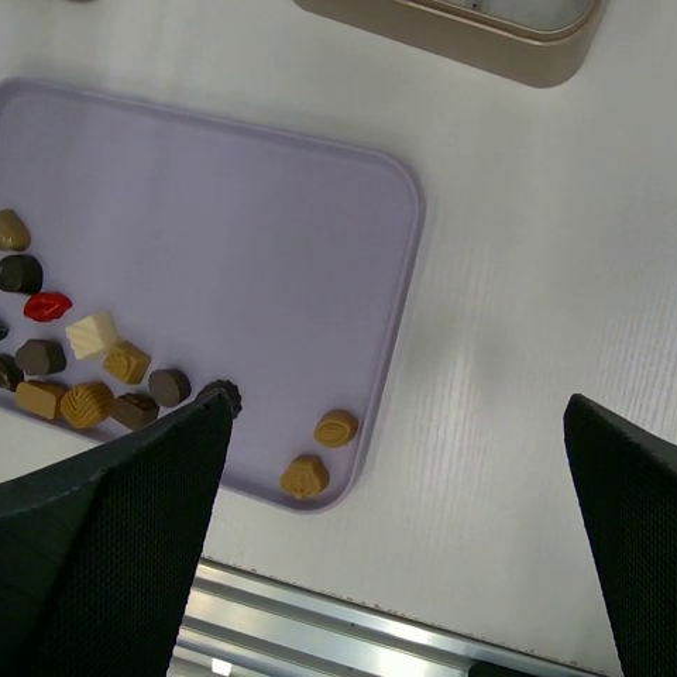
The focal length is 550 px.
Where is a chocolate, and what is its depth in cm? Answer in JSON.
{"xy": [19, 271], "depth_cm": 35.9}
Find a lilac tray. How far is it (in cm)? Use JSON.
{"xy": [244, 253], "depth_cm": 34.1}
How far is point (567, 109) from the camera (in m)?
0.300
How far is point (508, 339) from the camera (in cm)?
31.4
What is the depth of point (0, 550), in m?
0.066
